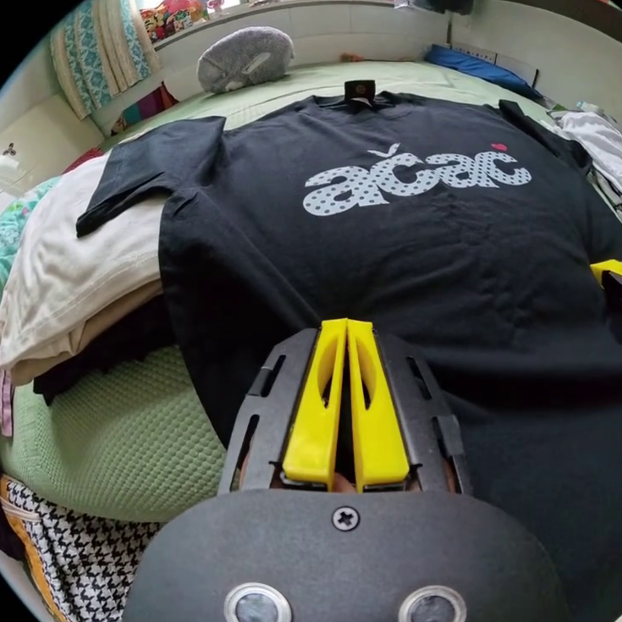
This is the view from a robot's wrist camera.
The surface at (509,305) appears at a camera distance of 145 mm.
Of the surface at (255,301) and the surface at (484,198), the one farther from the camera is the surface at (484,198).
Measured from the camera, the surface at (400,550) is 32 mm away.
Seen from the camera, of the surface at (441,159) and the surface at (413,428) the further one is the surface at (441,159).
